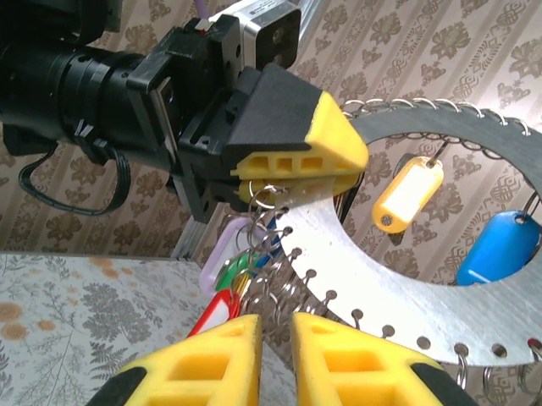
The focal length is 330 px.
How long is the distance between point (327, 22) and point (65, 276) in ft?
2.58

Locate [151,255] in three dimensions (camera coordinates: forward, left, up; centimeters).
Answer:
(88.5, 32.8, -14.3)

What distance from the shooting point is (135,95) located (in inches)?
4.97

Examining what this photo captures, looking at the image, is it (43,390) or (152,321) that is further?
(152,321)

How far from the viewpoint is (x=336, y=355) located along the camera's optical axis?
71mm

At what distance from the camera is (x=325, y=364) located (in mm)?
64

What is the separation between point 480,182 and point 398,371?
590 mm

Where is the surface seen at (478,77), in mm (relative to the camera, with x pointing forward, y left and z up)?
(575, -360, 221)

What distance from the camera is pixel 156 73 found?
4.97 inches

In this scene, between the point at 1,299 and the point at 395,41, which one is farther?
the point at 395,41

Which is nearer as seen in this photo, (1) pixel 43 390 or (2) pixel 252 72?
(2) pixel 252 72

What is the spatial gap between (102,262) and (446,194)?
67.4 centimetres

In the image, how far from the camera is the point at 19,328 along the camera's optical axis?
1.453 ft

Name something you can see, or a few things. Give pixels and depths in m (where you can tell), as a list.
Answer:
- blue tag [500, 245]: 0.157 m
- yellow tag [408, 197]: 0.177 m
- keyring [381, 280]

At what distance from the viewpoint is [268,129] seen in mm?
145

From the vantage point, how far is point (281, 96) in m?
0.15

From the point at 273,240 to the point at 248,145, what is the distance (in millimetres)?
43

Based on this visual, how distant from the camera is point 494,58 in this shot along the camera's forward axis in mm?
564
